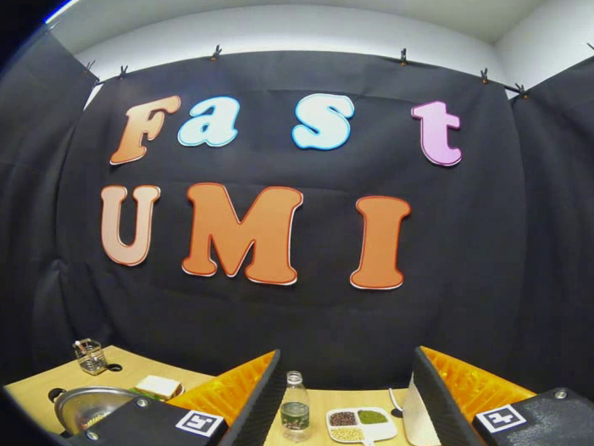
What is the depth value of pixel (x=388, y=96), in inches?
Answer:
33
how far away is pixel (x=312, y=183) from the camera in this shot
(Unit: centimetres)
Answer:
79
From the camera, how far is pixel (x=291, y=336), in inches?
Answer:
29
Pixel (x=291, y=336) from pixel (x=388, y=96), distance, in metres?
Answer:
0.96
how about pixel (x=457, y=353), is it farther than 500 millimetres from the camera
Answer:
yes
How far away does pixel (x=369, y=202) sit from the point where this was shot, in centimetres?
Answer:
78
